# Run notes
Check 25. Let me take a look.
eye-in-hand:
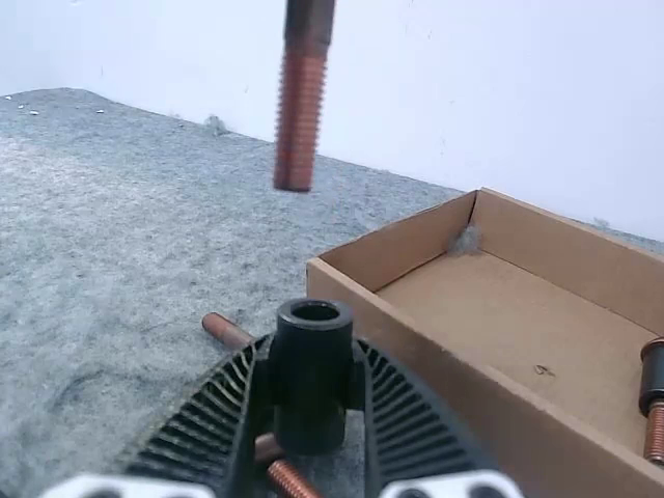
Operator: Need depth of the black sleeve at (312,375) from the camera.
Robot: 0.118 meters
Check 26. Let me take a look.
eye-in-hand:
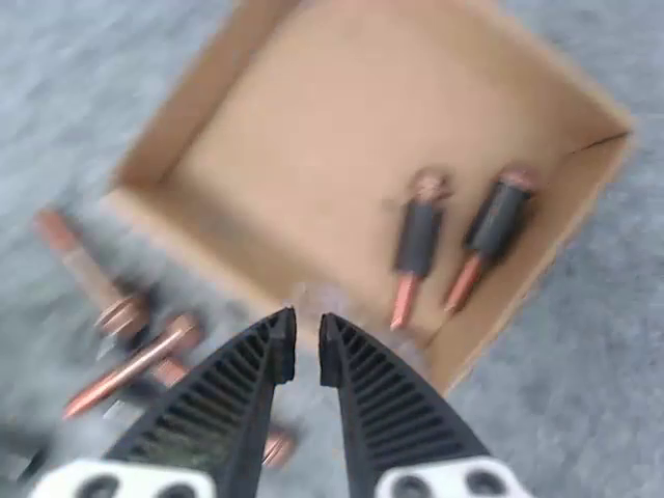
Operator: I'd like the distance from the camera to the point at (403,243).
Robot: 0.238 meters
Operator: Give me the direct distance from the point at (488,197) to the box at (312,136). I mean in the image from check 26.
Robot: 0.095 meters
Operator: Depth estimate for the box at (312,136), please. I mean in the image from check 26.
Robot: 0.245 meters
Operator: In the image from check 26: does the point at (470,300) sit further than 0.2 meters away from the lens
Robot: Yes
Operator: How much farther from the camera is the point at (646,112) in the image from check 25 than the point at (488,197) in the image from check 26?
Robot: 0.105 meters
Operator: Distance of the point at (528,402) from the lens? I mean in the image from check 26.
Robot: 0.241 meters
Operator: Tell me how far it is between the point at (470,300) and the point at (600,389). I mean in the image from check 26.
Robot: 0.081 meters
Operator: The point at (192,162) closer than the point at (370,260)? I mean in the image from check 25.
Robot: No
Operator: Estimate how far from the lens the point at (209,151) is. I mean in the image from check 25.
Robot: 0.458 meters
